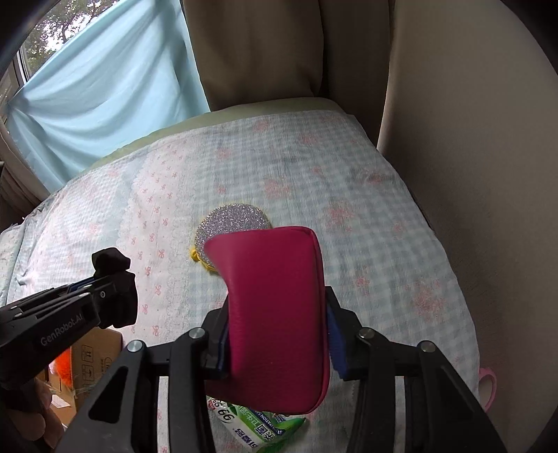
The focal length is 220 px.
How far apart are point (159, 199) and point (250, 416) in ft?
1.27

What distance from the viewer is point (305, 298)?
0.296 feet

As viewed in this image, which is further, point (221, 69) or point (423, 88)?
point (221, 69)

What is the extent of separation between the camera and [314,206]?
30.7 cm

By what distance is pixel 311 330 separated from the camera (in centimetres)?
8.4

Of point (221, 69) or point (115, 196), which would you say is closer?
point (115, 196)

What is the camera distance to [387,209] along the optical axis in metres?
0.29

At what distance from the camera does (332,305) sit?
0.09 m

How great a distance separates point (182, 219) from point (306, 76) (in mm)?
517

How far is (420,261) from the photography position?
23.5 cm

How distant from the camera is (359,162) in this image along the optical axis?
0.35 meters

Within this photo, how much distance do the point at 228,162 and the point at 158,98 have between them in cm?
63.2

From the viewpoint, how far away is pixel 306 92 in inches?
21.27

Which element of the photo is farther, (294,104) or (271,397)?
(294,104)

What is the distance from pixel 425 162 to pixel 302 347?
55.2 centimetres

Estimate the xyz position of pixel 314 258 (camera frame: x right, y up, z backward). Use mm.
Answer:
(16, -9, -100)

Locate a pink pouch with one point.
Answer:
[276, 306]

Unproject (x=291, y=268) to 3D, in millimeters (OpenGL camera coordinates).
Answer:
(5, -13, -96)
